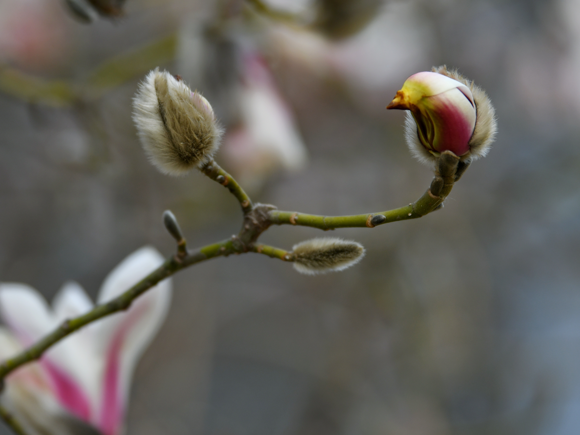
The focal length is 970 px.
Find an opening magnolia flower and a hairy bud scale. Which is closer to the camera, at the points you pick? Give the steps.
Opening magnolia flower: at (76, 358), depth ≈ 34.2 cm
Hairy bud scale: at (326, 255), depth ≈ 24.7 cm
Depths: 24.7 < 34.2
Answer: hairy bud scale
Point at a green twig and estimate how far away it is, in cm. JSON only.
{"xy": [387, 215], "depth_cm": 23.4}
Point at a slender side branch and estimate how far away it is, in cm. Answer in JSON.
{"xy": [117, 302], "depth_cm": 27.1}
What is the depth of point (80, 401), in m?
0.340
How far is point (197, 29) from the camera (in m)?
0.415
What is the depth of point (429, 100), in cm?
22.3
